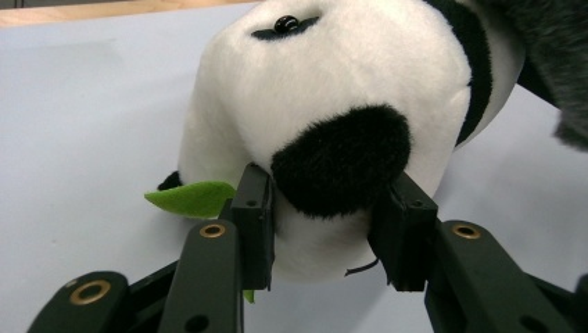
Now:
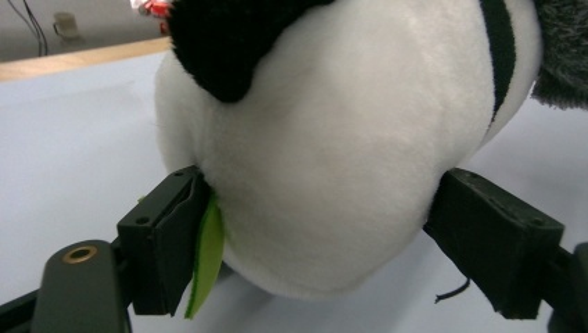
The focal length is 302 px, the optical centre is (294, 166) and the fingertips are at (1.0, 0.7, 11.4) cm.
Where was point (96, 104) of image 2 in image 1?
[79, 58]
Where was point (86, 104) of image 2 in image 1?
[69, 57]
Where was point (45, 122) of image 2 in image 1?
[29, 71]
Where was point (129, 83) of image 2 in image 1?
[111, 41]
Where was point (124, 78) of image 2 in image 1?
[105, 35]
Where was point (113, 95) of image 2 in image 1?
[95, 50]
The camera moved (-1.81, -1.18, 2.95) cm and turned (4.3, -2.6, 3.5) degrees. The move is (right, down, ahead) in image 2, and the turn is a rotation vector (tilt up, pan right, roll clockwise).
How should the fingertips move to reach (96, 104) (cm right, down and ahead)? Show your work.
Match in image 1: (79, 58)
Lens distortion: small
Without the rotation = (79, 58) rotated by (-4.3, 2.6, -3.5) degrees = (98, 98)
Disparity in y = 98 - 104 = -6 px, too small to triangulate
Depth by eye ≈ 21.3 cm
Right of the camera = (x - centre x) * depth / focal length = (96 - 294) * 21.3 / 302 = -14.0 cm
Down from the camera = (y - centre y) * depth / focal length = (104 - 166) * 21.3 / 302 = -4.4 cm
From the fingertips = (right, down, depth) - fingertips = (-14.0, -4.4, 21.3) - (1.0, 0.7, 11.4) = (-15.0, -5.1, 9.9) cm
Would closing now pinch that exact spot? no
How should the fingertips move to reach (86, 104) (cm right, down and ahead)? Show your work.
Match in image 1: (69, 57)
Lens distortion: small
Without the rotation = (69, 57) rotated by (-4.3, 2.6, -3.5) degrees = (89, 98)
Disparity in y = 98 - 104 = -6 px, too small to triangulate
Depth by eye ≈ 21.1 cm
Right of the camera ≈ -14.7 cm
Down from the camera ≈ -4.4 cm
From the fingertips = (right, down, depth) - fingertips = (-14.7, -4.4, 21.1) - (1.0, 0.7, 11.4) = (-15.7, -5.1, 9.7) cm
Would closing now pinch that exact spot? no
